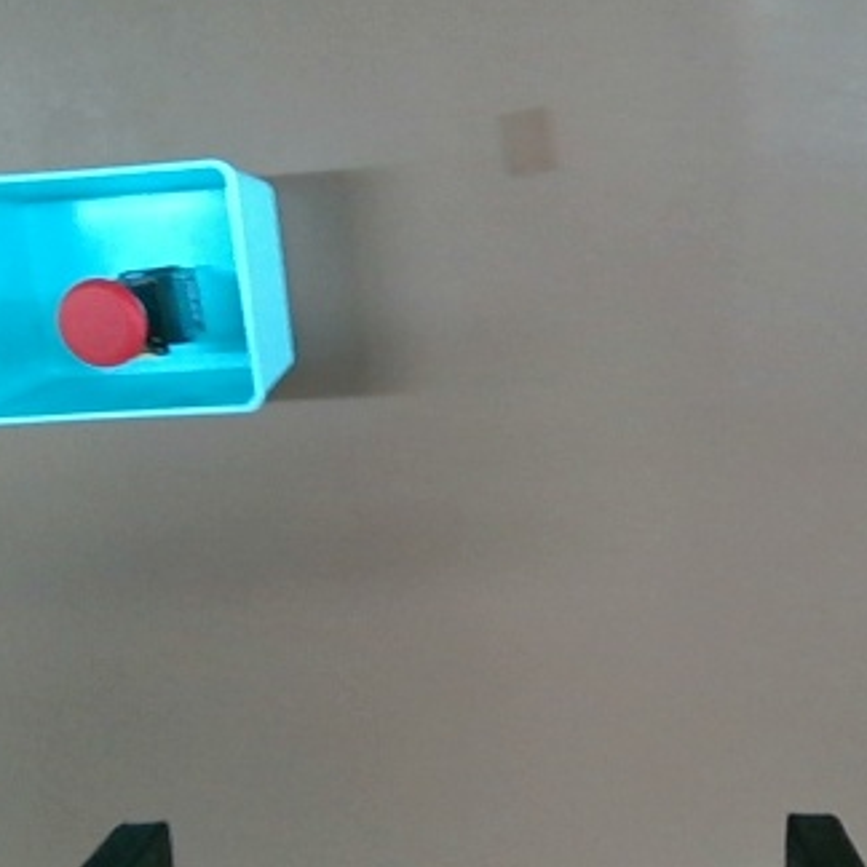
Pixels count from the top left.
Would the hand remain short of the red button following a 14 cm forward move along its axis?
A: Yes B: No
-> A
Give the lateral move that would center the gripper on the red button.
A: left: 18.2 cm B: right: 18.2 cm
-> A
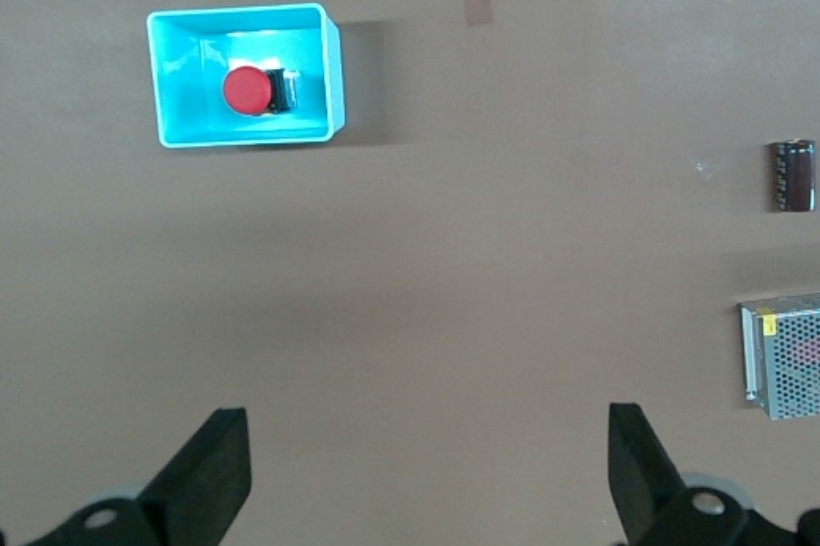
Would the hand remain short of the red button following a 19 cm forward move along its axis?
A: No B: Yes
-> B
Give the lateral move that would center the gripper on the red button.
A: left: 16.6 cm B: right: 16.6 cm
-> A
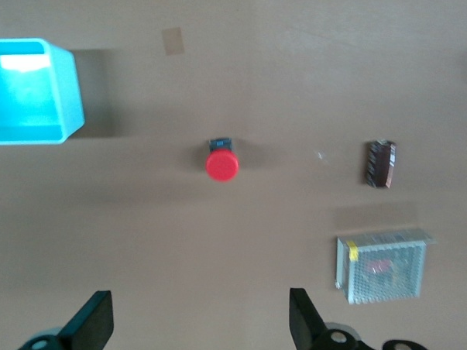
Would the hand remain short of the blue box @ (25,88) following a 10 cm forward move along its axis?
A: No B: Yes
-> B
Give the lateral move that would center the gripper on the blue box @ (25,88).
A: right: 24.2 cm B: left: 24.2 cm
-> B
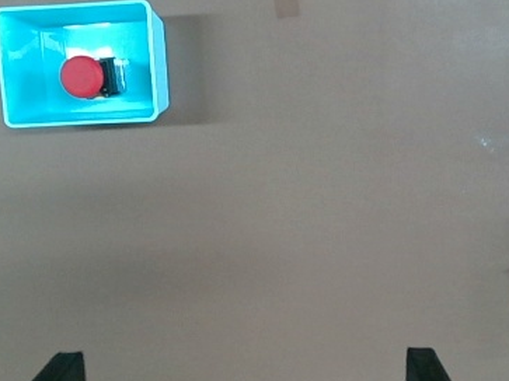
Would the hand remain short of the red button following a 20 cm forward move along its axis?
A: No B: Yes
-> B
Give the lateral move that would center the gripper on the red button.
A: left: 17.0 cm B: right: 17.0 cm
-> A
